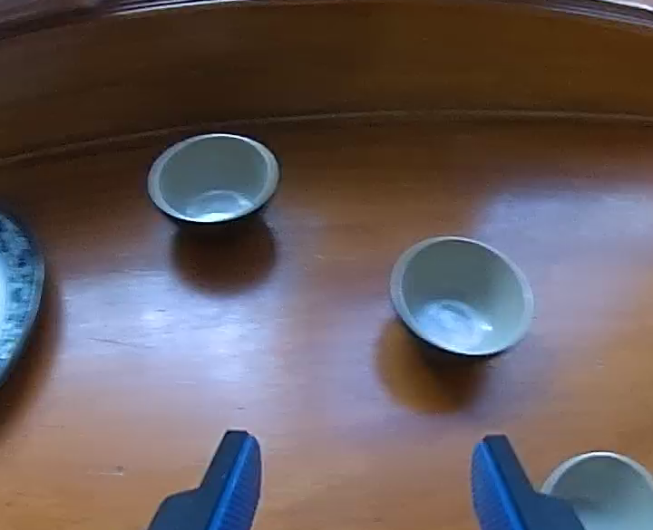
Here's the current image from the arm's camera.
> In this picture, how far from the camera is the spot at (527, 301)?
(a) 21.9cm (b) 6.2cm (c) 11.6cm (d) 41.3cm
a
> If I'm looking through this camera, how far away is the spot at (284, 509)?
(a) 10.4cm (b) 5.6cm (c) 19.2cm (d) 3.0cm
c
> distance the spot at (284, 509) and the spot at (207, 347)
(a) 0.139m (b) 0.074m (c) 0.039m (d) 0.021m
b
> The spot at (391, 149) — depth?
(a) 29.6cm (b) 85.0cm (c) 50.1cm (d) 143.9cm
a
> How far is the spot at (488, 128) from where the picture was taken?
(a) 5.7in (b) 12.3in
b
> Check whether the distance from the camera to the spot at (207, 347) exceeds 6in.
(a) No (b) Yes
b
